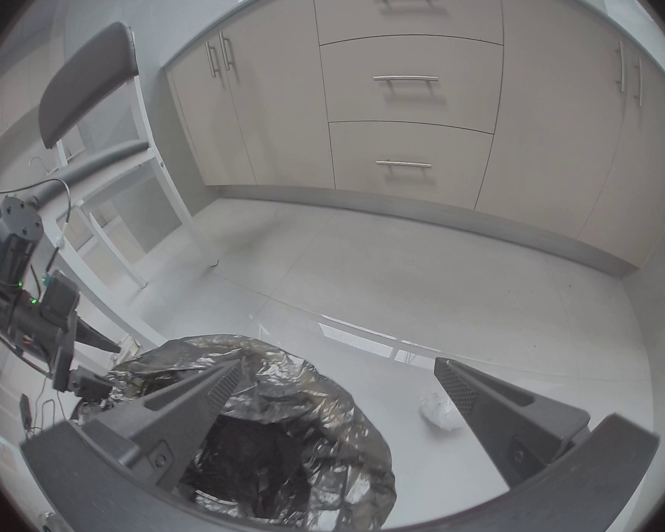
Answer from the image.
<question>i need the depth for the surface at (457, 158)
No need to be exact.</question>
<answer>approx. 43 cm</answer>
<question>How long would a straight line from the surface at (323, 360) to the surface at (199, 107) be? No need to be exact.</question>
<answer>approx. 105 cm</answer>
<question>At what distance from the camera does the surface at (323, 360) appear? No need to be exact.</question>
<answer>approx. 38 cm</answer>
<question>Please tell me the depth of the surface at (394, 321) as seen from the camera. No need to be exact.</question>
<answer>approx. 42 cm</answer>
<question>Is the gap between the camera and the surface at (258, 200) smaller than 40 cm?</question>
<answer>no</answer>
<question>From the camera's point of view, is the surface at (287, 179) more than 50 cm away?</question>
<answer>yes</answer>
